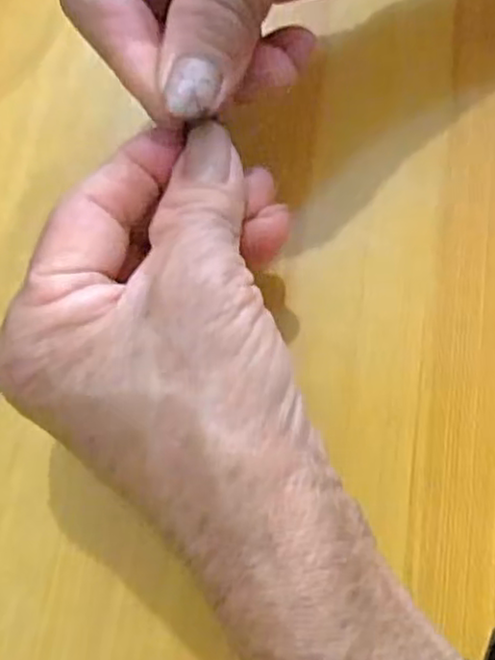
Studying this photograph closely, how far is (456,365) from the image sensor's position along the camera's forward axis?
22.4cm

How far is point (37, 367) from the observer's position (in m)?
0.163

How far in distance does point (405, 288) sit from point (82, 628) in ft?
0.482

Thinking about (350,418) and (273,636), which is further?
(350,418)

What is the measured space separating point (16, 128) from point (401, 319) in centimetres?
16.0

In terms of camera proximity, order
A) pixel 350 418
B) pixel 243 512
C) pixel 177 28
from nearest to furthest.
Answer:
pixel 243 512 → pixel 177 28 → pixel 350 418

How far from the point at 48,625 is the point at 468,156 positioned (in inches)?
8.15

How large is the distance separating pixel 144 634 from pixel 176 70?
16.1cm

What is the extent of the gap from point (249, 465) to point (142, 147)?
95 mm

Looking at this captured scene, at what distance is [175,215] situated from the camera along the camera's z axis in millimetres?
179

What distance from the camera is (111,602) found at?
0.687 ft

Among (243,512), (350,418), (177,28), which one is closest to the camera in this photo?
(243,512)

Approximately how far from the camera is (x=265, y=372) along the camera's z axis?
15.6 cm

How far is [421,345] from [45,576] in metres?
0.139

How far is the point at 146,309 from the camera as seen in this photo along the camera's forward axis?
0.537ft

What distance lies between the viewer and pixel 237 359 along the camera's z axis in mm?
155

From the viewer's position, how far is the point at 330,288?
23.1 centimetres

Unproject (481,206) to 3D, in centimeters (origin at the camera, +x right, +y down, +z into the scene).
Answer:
(8.2, -4.4, 23.6)

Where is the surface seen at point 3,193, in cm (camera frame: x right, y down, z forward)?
(-8.9, -5.1, 24.8)

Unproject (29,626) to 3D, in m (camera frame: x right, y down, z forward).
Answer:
(-0.064, 0.088, 0.209)

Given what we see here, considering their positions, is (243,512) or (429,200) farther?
(429,200)

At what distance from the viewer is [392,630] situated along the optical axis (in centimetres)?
15.7
